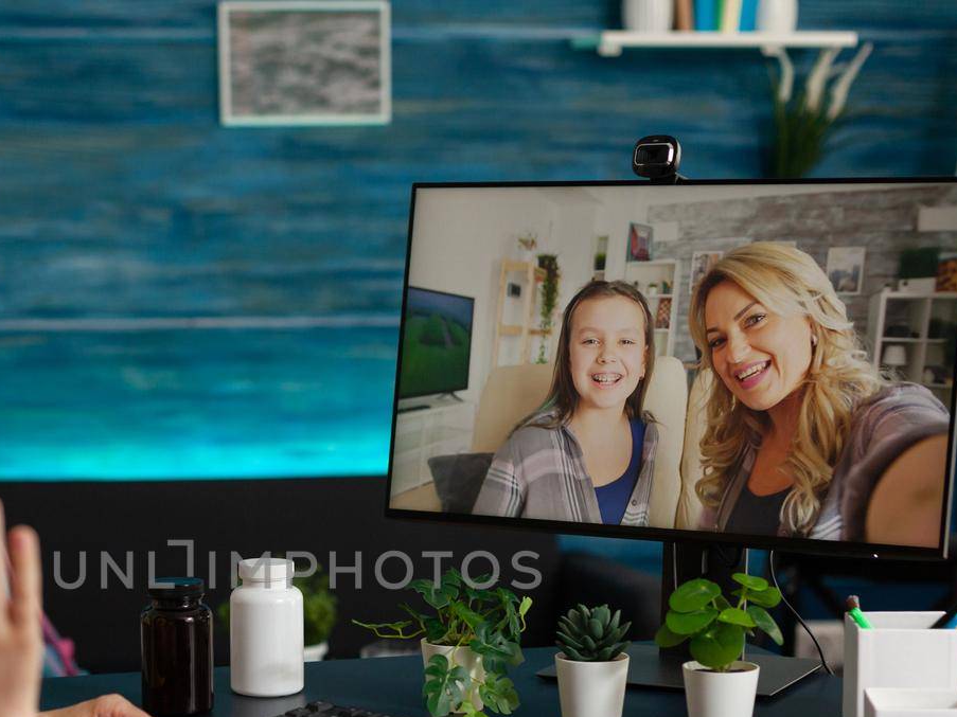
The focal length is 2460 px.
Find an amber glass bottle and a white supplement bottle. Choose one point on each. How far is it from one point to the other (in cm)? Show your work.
Amber glass bottle: pixel (175, 647), depth: about 203.8 cm
White supplement bottle: pixel (267, 630), depth: about 211.8 cm
Gap across the image: about 7.6 cm
Depth gap = 211.8 - 203.8 = 8.0 cm
Total distance = sqrt(gap across the image^2 + depth gap^2) = sqrt(7.6^2 + 8.0^2) = 11.0 cm
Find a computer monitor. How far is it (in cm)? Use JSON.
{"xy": [688, 361], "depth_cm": 211.5}
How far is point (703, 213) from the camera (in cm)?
211.8
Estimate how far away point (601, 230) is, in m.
2.166
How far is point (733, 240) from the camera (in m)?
2.101
